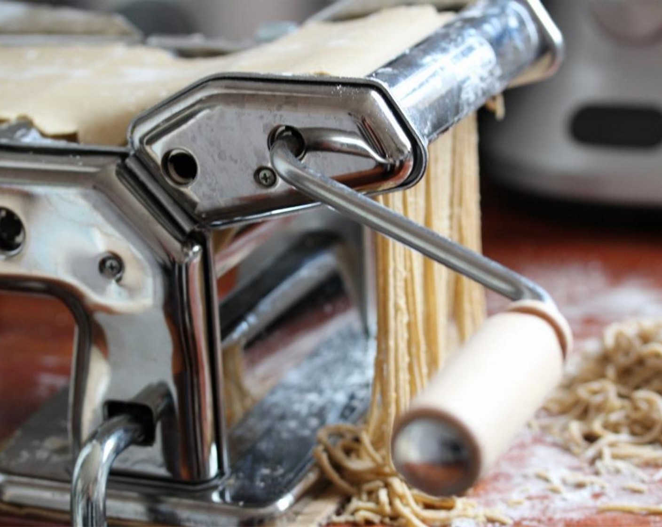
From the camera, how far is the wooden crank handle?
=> The wooden crank handle lies at roughly 19.8 inches from the camera.
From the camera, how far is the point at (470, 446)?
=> The point at (470, 446) lies at roughly 19.4 inches from the camera.
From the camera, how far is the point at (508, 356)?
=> The point at (508, 356) lies at roughly 20.4 inches from the camera.
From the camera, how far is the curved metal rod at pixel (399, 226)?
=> The curved metal rod at pixel (399, 226) lies at roughly 22.1 inches from the camera.
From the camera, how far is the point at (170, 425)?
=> The point at (170, 425) lies at roughly 26.4 inches from the camera.
